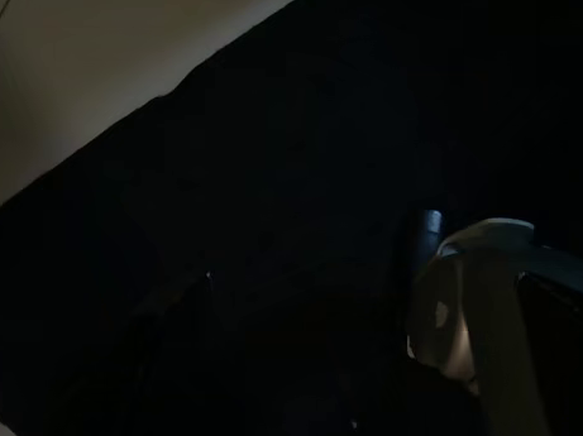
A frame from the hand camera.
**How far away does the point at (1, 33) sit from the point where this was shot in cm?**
67.9 centimeters

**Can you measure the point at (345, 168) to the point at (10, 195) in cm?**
42.3 centimeters

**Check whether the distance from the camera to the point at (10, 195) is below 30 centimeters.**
No

